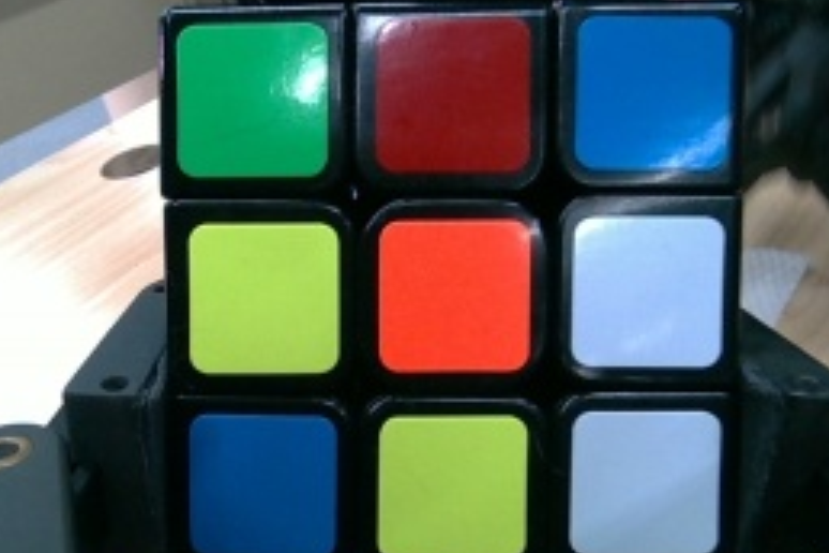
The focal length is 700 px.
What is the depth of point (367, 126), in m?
0.077
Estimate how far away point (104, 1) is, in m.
1.651
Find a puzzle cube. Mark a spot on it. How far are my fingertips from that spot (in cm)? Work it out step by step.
Where the fingertips would meet: pixel (411, 320), depth ~ 11.2 cm
Puzzle cube: pixel (454, 287), depth ~ 7.8 cm
Forward = object depth - fingertip depth = 7.8 - 11.2 = -3.4 cm
Right of the fingertips ~ 0.2 cm
Down from the fingertips ~ -0.4 cm
Straight-line distance = sqrt(forward**2 + right**2 + down**2) = sqrt((-3.4)**2 + 0.2**2 + (-0.4)**2) = 3.4 cm
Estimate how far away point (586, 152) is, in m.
0.076
